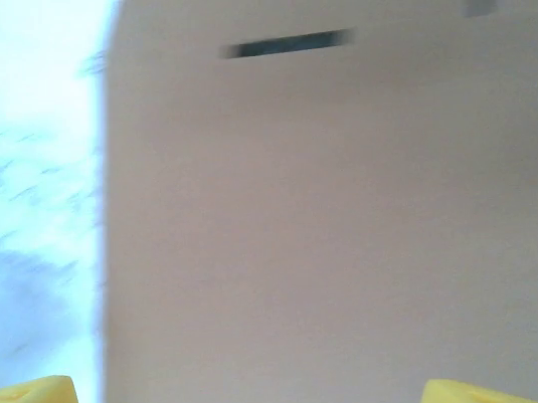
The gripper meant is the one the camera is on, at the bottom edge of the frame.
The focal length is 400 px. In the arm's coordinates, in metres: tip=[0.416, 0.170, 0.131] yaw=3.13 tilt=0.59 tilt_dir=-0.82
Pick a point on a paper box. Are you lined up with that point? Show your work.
Paper box: at (328, 251)
Spot straight below the gripper: (349, 313)
Gap right in the image: about -0.010 m
Gap up in the image: about 0.031 m
Image right, in the arm's axes = (cos(yaw), sin(yaw)) = (cos(3.13), sin(3.13)) = (-1.000, 0.012)
Image up, in the arm's axes = (-sin(yaw), cos(yaw)) = (-0.012, -1.000)
Move = gap right * image right + gap up * image up = -0.010 * (-1.000, 0.012) + 0.031 * (-0.012, -1.000) = (0.010, -0.031) m
Goal = tip + move = (0.416, 0.170) + (0.010, -0.031) = (0.426, 0.139) m
Distance to move = sqrt(0.010^2 + (-0.031)^2) = 0.033 m
Lined up (within 0.02 m)? 0.033 >= 0.02, so no
